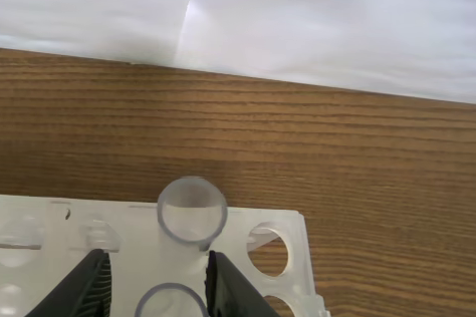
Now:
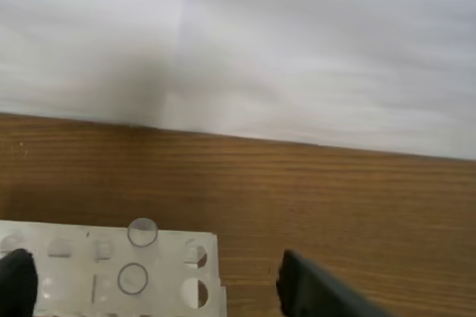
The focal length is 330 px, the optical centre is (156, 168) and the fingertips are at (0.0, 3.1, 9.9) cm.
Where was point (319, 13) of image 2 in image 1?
out of view
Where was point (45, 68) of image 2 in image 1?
out of view
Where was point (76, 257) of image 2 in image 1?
[49, 249]
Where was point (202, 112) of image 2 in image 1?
[236, 41]
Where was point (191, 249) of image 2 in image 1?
[247, 239]
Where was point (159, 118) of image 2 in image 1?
[172, 52]
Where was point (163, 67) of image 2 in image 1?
out of view
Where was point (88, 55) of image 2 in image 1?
out of view
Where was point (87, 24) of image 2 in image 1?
out of view
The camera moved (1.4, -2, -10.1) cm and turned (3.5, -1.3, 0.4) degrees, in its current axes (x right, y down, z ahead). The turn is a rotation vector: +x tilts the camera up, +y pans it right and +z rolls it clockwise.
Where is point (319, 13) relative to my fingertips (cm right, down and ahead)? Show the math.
Same point in image 1: out of view, so can't triangulate
Depth ≈ 23.6 cm
Right of the camera ≈ 11.8 cm
Down from the camera ≈ -11.2 cm
Offset = (right, down, depth) − fingertips = (11.8, -11.2, 23.6) − (0.0, 3.1, 9.9) = (11.8, -14.3, 13.7) cm
Between the fingers? no
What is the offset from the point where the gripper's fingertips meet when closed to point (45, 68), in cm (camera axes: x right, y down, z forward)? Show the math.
Same point in image 1: out of view, so can't triangulate
Depth ≈ 30.1 cm
Right of the camera = (x − centre x) × depth ÷ focal length = (45 − 156) × 30.1 ÷ 330 = -10.1 cm
Down from the camera = (y − centre y) × depth ÷ focal length = (68 − 168) × 30.1 ÷ 330 = -9.1 cm
Offset = (right, down, depth) − fingertips = (-10.1, -9.1, 30.1) − (0.0, 3.1, 9.9) = (-10.1, -12.2, 20.2) cm
Between the fingers? no
